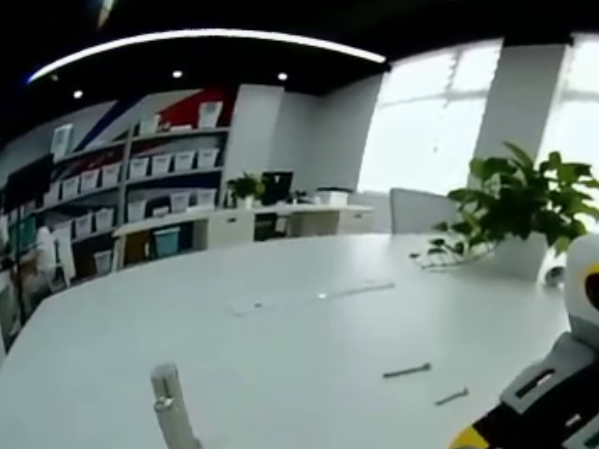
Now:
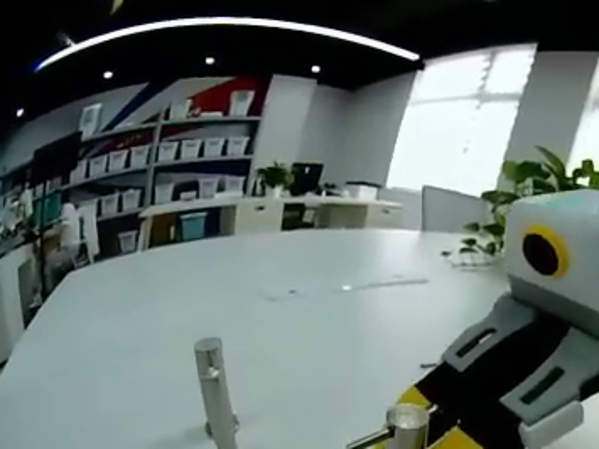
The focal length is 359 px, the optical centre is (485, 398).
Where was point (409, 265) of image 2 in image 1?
[380, 270]
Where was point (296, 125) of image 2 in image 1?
[265, 134]
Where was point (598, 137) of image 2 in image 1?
[566, 130]
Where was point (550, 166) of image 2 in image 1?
[517, 161]
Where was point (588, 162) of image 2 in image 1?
[555, 155]
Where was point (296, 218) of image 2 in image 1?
[268, 228]
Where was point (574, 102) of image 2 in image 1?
[542, 95]
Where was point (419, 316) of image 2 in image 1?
[388, 321]
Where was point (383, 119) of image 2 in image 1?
[352, 122]
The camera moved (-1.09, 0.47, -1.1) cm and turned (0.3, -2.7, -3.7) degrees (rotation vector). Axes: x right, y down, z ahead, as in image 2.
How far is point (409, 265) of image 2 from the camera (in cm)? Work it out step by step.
Same point in image 1: (380, 270)
Lens distortion: too large to triangulate
Estimated depth: about 70.8 cm
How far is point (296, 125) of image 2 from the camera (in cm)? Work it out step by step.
Same point in image 1: (265, 134)
Lens distortion: too large to triangulate
Estimated depth: about 353.9 cm
